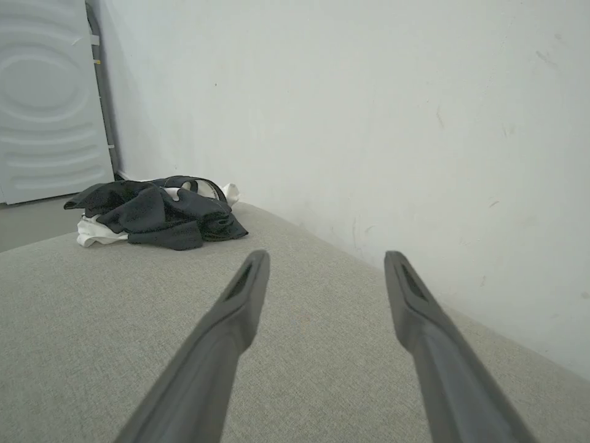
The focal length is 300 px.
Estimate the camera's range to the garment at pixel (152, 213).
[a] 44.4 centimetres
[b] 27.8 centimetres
[a] 44.4 centimetres

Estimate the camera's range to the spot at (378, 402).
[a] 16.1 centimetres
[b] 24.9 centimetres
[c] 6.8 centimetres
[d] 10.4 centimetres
[b] 24.9 centimetres

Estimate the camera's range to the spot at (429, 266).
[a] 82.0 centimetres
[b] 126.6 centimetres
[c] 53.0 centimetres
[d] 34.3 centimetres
[c] 53.0 centimetres

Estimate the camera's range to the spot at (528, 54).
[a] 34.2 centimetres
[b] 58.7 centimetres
[a] 34.2 centimetres

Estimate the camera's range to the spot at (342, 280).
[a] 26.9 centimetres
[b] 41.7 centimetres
[b] 41.7 centimetres

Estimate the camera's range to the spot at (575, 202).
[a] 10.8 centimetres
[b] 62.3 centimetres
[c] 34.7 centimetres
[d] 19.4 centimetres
[c] 34.7 centimetres

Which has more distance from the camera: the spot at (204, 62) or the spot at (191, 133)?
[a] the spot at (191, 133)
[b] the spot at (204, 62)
[a] the spot at (191, 133)

